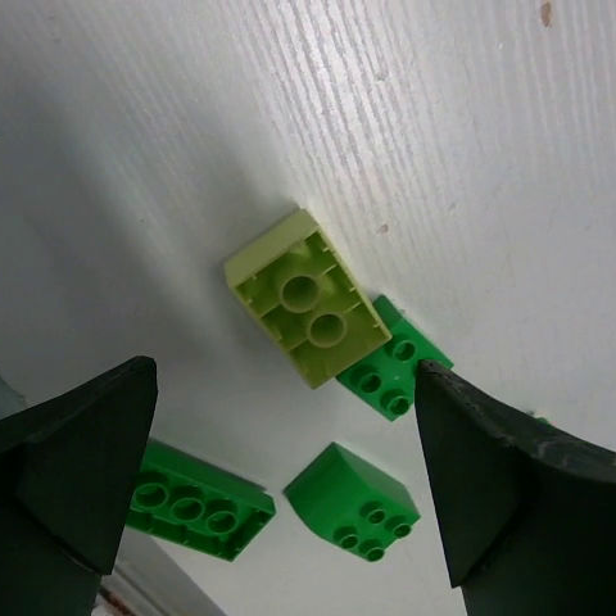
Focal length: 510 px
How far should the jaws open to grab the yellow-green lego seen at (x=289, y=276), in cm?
3.1

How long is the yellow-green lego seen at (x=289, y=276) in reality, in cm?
5.0

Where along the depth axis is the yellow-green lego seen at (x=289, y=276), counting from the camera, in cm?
14.7

